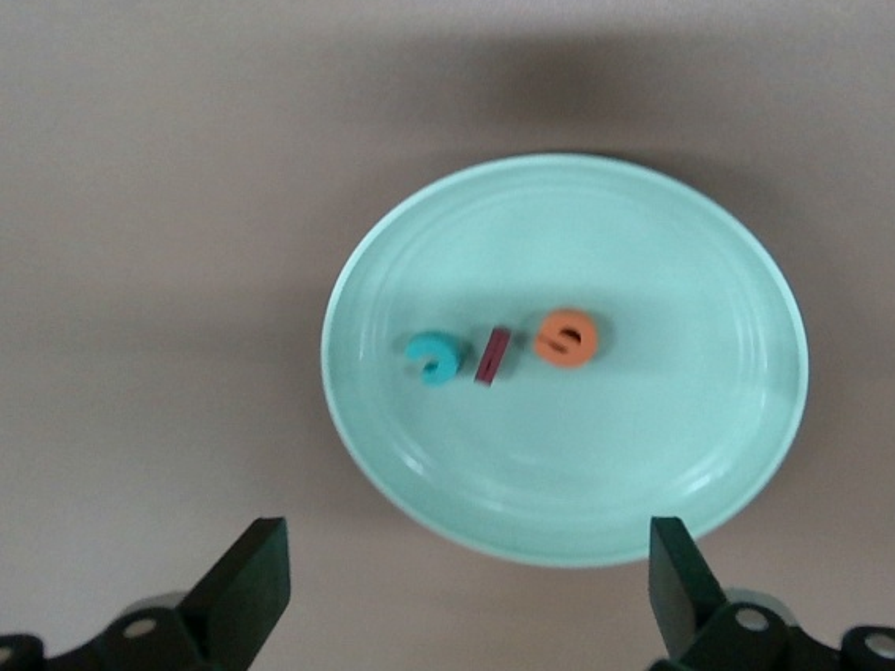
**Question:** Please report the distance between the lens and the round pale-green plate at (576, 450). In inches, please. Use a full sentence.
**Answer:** Measured from the camera, the round pale-green plate at (576, 450) is 11.1 inches away.

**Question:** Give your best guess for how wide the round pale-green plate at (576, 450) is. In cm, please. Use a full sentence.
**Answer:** The round pale-green plate at (576, 450) is approximately 19.1 centimeters in width.

